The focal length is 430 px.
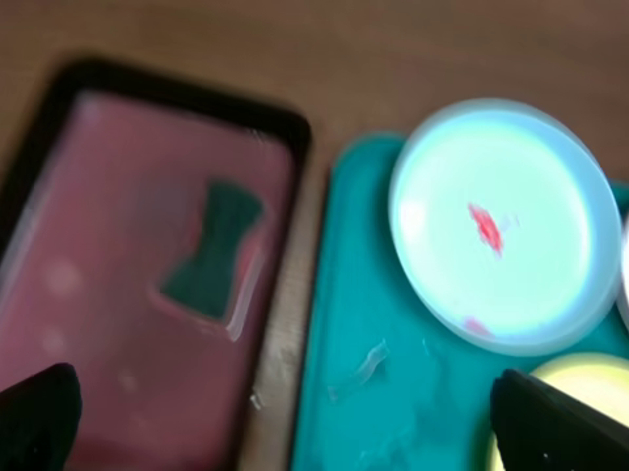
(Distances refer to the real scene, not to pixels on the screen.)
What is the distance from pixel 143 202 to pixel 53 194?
0.205 ft

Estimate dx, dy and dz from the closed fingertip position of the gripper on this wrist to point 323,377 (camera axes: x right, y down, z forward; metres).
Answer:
(0.013, 0.063, 0.197)

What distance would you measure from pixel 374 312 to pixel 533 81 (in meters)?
0.278

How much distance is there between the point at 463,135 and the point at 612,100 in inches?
7.73

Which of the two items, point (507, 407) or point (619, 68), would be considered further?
point (619, 68)

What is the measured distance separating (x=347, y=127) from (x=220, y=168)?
0.113 metres

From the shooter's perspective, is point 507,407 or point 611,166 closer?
point 507,407

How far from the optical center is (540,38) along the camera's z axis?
0.431 m

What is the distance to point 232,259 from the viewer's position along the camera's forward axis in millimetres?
302

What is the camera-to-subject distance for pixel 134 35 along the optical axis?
343mm

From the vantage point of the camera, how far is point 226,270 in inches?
11.78

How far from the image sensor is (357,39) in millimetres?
387

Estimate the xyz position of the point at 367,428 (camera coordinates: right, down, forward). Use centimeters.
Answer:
(3.5, 13.1, 28.9)

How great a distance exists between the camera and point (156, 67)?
0.339 m

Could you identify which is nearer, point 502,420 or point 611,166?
point 502,420

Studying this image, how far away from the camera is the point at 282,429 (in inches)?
10.92

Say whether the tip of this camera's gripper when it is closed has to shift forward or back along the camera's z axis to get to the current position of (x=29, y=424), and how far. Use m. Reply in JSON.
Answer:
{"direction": "back", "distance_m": 0.022}

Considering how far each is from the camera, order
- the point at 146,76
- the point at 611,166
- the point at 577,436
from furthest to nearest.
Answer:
the point at 611,166 → the point at 146,76 → the point at 577,436

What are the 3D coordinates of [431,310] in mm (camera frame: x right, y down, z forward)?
(80, 52, 299)

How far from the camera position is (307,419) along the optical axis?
0.279m

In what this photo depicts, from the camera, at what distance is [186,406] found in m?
0.269

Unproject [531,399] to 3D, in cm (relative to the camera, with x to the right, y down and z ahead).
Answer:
(4.1, 3.2, 8.4)

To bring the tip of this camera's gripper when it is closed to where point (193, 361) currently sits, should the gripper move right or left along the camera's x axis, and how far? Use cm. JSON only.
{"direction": "left", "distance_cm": 7.3}

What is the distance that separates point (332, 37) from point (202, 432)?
33.7cm

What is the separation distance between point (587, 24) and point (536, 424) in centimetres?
50.5

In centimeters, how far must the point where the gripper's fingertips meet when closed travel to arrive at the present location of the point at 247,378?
20.0

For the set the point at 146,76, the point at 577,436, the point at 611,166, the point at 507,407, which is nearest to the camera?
the point at 577,436
